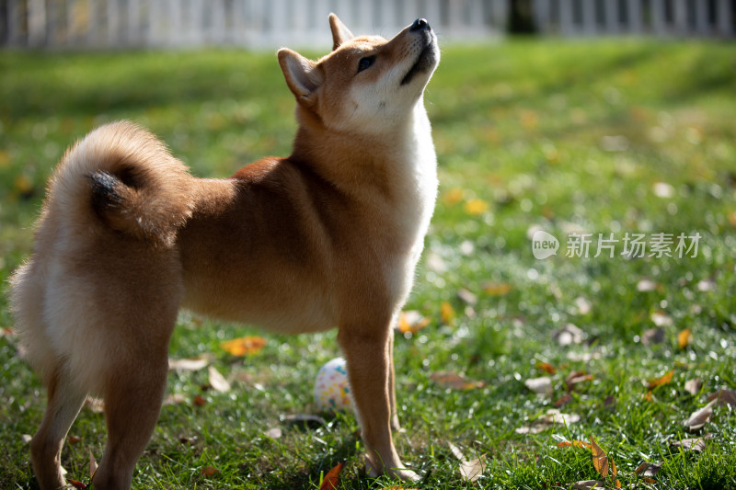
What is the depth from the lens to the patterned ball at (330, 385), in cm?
349.0
